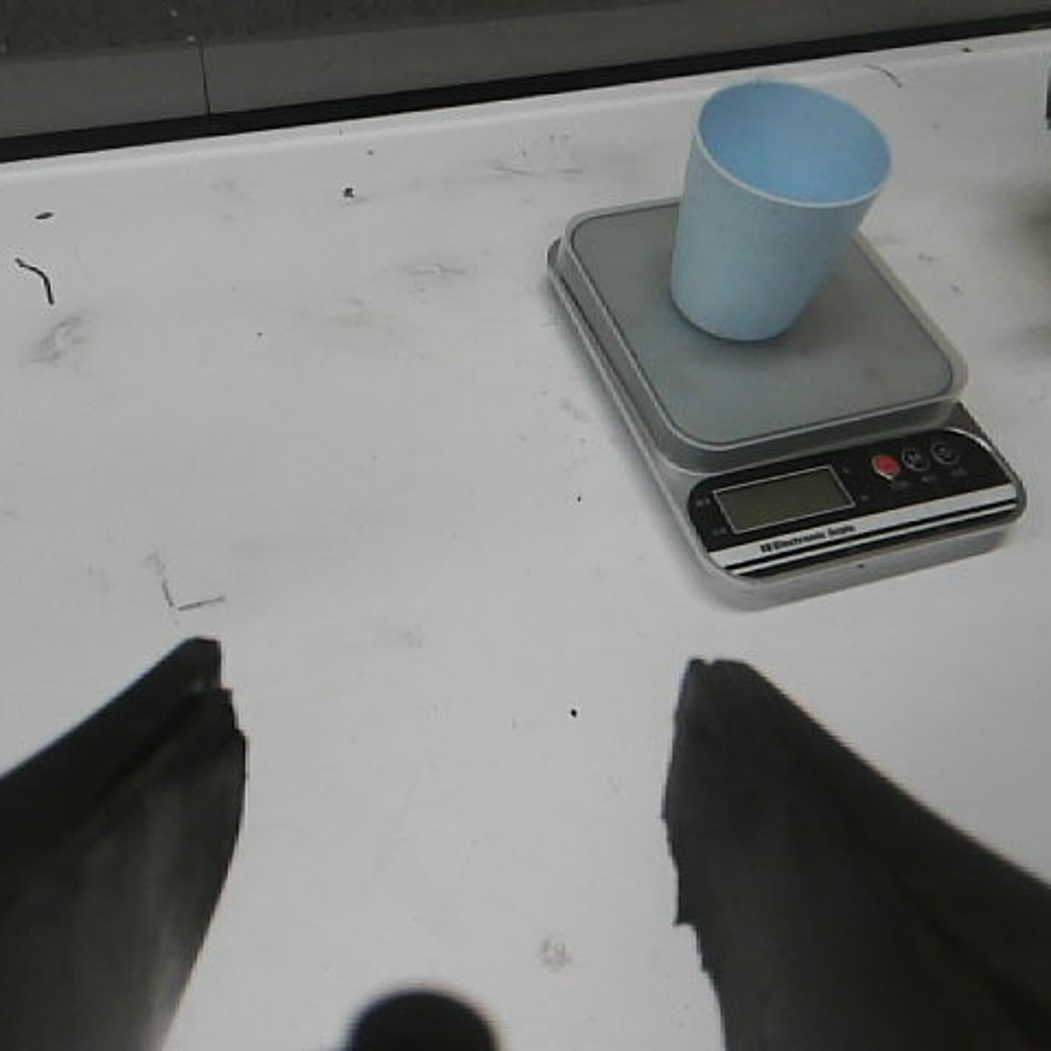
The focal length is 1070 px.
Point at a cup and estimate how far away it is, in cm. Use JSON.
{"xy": [791, 163], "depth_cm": 44.3}
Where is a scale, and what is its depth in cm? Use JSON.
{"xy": [819, 460], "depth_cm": 44.0}
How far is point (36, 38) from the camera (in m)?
0.50
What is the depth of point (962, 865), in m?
0.08
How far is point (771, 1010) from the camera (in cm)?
9.4
